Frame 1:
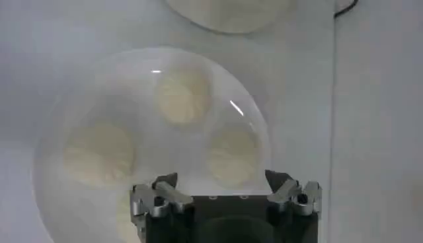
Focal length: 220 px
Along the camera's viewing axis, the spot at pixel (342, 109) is 42.4 cm out.
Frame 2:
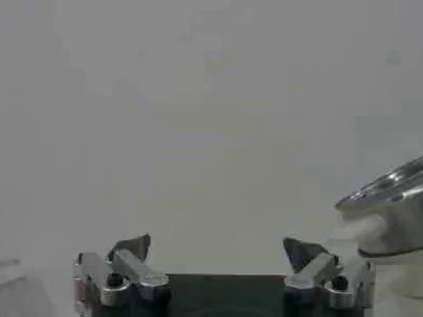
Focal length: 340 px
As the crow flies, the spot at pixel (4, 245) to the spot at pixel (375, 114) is 81.9 cm.
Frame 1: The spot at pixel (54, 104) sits 26.5 cm from the camera.
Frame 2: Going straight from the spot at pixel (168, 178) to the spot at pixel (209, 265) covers 19.2 cm.
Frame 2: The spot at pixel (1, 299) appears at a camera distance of 63.0 cm.
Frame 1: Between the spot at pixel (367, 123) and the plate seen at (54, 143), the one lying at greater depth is the spot at pixel (367, 123).
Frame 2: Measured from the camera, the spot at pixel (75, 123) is 70.3 cm away.
